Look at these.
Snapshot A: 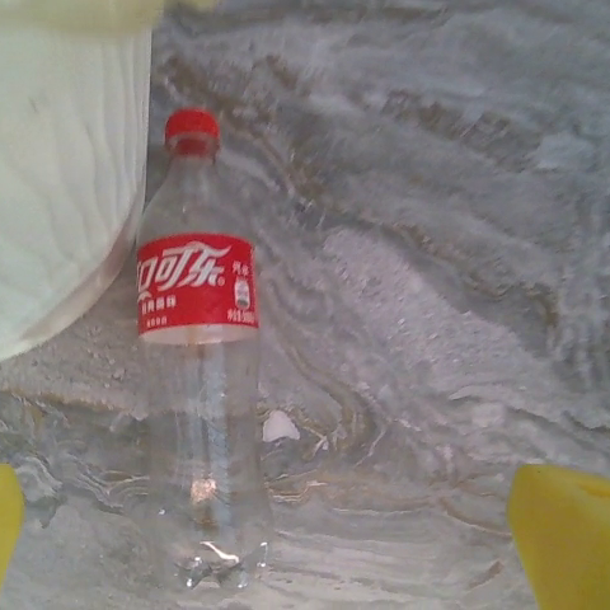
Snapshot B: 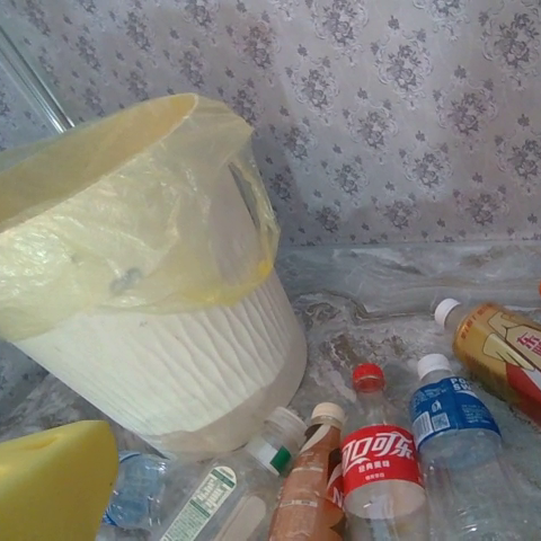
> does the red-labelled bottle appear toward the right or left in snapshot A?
left
